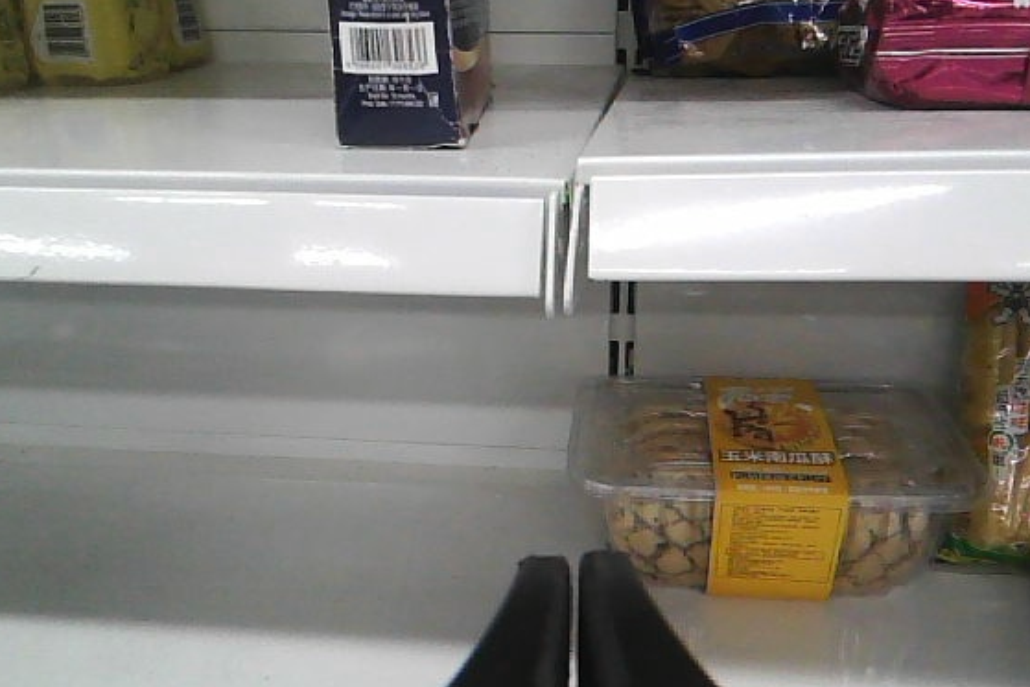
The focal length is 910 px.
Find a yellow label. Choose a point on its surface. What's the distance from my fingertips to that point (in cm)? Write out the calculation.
Where the fingertips would meet: pixel (572, 622), depth ≈ 12.0 cm
Yellow label: pixel (772, 489), depth ≈ 51.6 cm
Ahead = object depth - fingertip depth = 51.6 - 12.0 = 39.6 cm
Right of the fingertips ≈ 11.4 cm
Down from the fingertips ≈ 2.3 cm
Straight-line distance = sqrt(ahead^2 + right^2 + down^2) = sqrt(39.6^2 + 11.4^2 + 2.3^2) = 41.3 cm
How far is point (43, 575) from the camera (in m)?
0.605
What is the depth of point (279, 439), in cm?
72.2
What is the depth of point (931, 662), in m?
0.521
